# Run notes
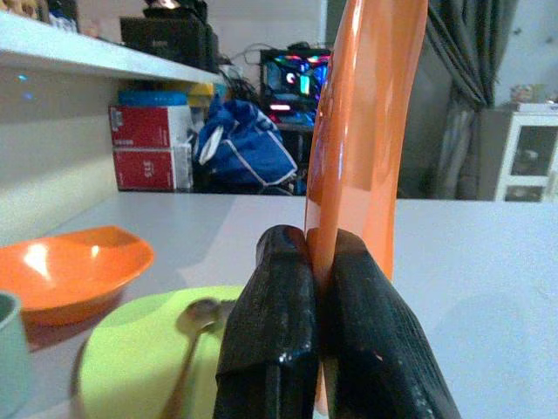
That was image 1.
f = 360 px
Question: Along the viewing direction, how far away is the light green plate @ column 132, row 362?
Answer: around 307 mm

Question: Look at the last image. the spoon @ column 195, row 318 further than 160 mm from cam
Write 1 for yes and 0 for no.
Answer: 1

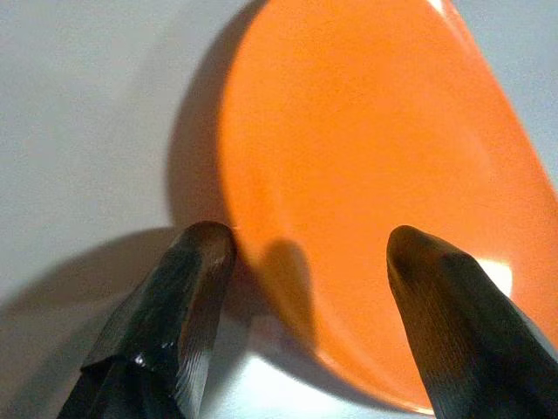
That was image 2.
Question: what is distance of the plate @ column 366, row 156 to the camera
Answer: around 153 mm

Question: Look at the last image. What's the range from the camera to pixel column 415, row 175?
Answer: around 172 mm

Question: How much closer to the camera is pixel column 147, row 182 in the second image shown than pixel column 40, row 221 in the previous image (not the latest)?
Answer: 501 mm

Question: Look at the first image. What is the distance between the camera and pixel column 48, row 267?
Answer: around 415 mm

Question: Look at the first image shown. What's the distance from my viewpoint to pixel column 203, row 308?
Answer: around 380 mm

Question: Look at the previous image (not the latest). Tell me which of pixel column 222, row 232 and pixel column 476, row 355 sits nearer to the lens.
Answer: pixel column 476, row 355

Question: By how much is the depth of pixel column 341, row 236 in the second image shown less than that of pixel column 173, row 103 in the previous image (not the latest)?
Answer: 736 mm

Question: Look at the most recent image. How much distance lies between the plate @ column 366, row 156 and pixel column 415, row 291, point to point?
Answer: around 80 mm

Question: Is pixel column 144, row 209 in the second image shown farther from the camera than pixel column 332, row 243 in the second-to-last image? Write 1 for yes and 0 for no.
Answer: 1

